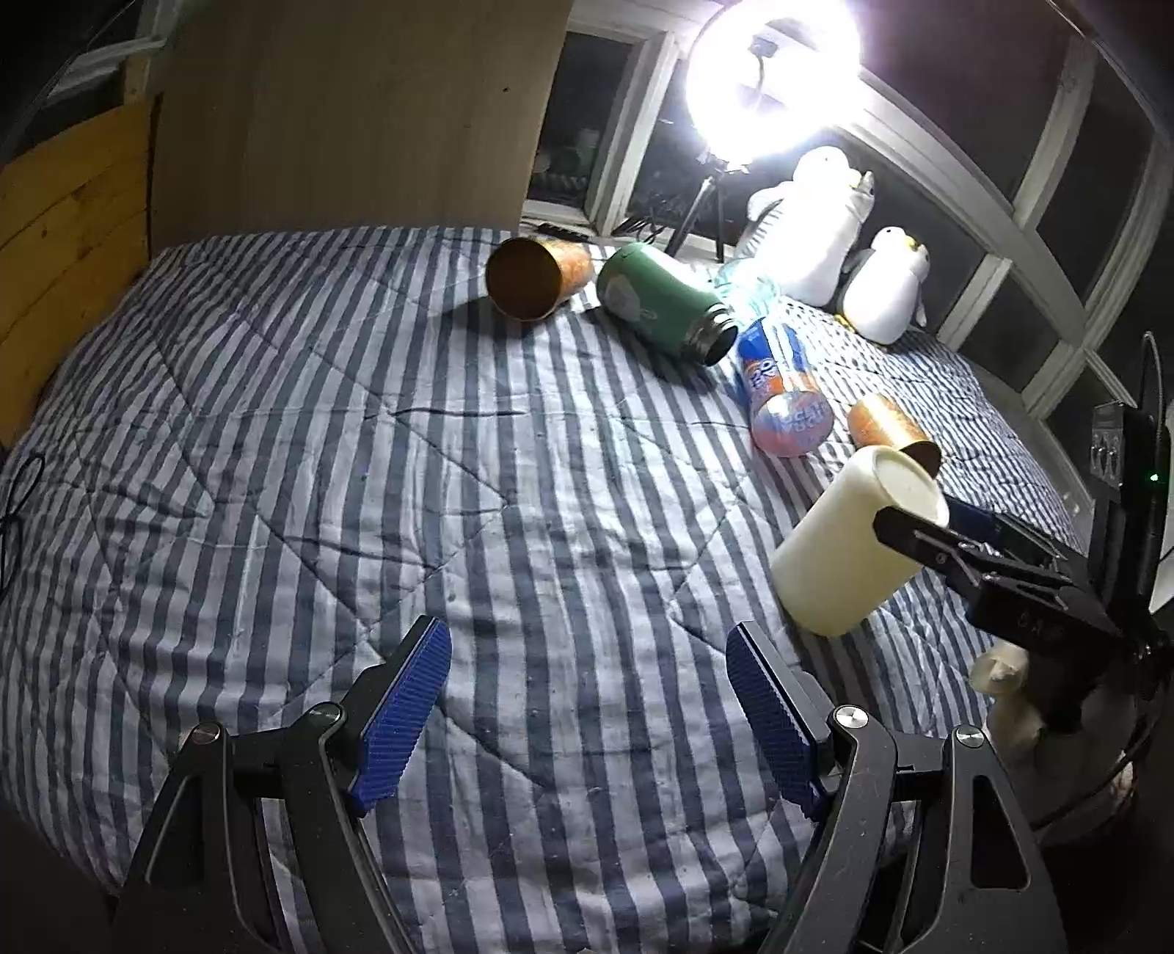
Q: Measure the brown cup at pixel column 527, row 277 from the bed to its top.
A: 2.5 inches
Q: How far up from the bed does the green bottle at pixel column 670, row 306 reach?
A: 2.6 inches
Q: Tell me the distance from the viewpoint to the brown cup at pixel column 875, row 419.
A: 13.5 inches
